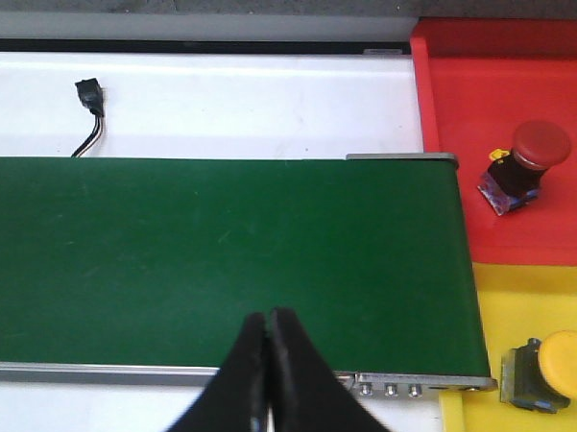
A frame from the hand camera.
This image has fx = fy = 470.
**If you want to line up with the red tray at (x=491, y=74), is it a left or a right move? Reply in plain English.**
Relative to the end effector, the red tray at (x=491, y=74) falls on the right.

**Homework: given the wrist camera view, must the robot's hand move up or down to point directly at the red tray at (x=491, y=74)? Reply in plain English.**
To be aimed dead at the red tray at (x=491, y=74), I should move in my camera view up.

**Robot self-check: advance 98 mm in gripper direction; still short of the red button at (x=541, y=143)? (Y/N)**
Y

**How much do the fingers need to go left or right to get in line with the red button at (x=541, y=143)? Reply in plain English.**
To line the gripper up with the red button at (x=541, y=143), it needs to move 186 mm right.

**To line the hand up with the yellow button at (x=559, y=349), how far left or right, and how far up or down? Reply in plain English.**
Aiming the tool tip at the yellow button at (x=559, y=349) without moving forward requires 160 mm right and 92 mm down.

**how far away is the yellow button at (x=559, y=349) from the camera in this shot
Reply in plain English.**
The yellow button at (x=559, y=349) sits 268 mm from the camera.

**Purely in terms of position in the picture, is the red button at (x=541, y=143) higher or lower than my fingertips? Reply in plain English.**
The red button at (x=541, y=143) is higher in the picture.

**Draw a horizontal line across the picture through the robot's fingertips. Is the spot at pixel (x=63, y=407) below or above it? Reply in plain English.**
The spot at pixel (x=63, y=407) appears below the robot's fingertips in the picture.

